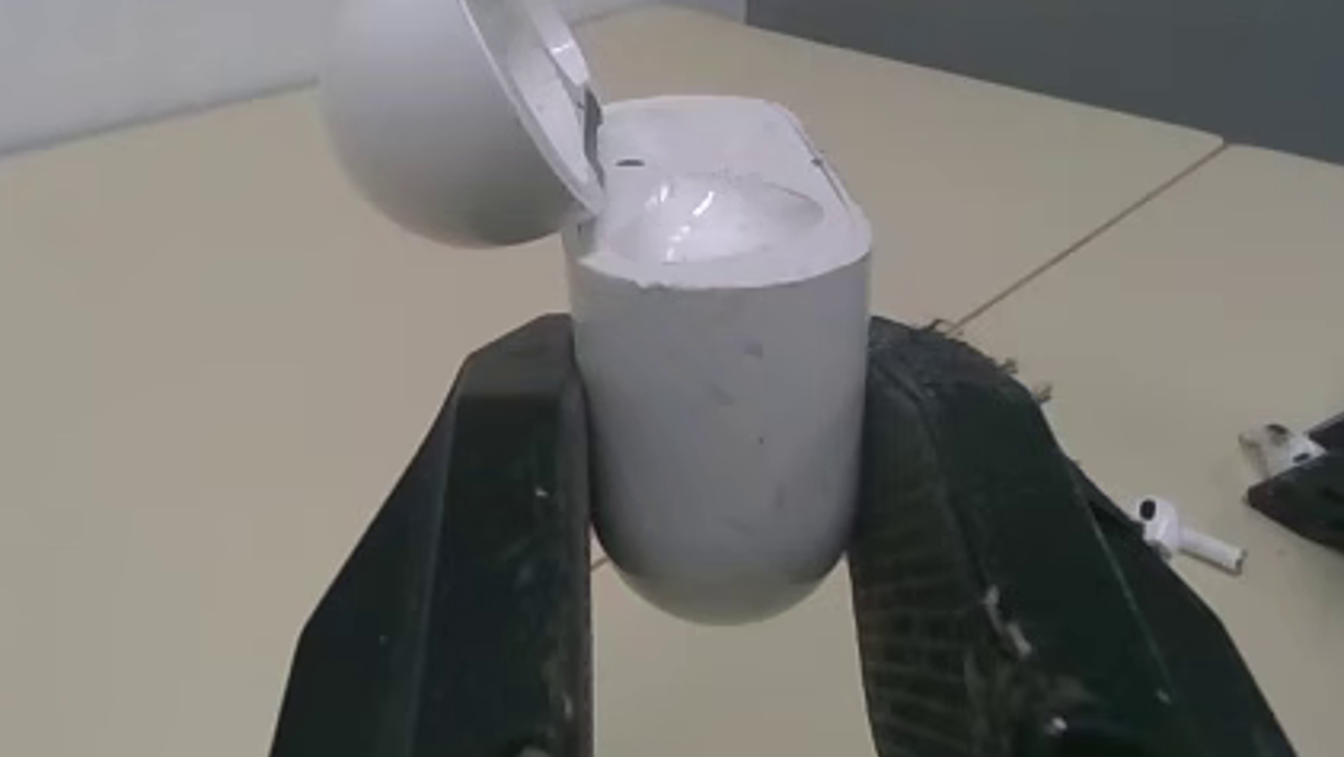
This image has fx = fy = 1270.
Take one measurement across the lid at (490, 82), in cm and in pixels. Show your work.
Real size ≈ 1.9 cm
Endpoints: (347, 172), (569, 34)
Size in pixels = √((569 − 347)² + (172 − 34)²) = 261 px
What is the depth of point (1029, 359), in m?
0.422
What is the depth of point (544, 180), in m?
0.081
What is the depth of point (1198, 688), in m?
0.062
